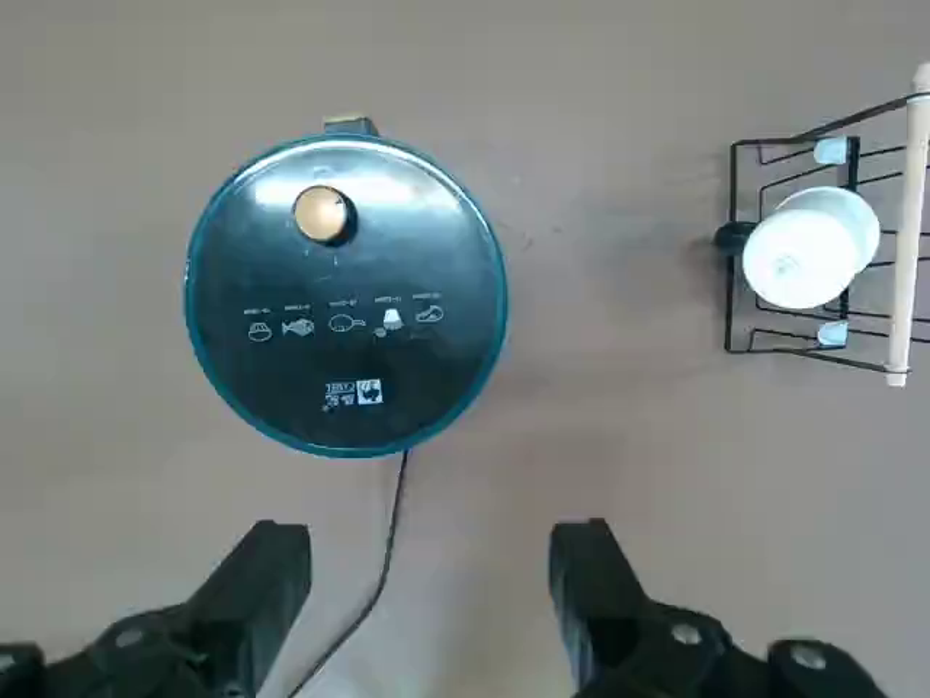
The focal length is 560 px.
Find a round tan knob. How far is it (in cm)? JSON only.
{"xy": [321, 210], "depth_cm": 33.3}
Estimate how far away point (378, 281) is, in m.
0.359
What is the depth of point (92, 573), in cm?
67.1
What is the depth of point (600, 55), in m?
0.587
